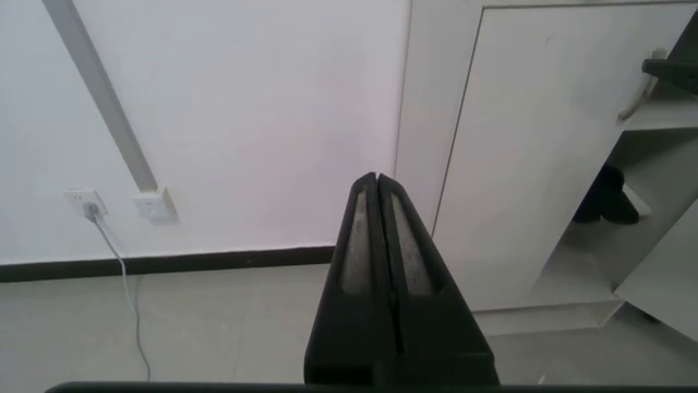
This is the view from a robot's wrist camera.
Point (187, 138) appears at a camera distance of 62cm.
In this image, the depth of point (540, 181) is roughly 46cm.
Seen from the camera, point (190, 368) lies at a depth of 69cm.
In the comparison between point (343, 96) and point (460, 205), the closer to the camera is point (460, 205).
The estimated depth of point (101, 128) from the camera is 59cm.
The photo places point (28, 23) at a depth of 49cm.
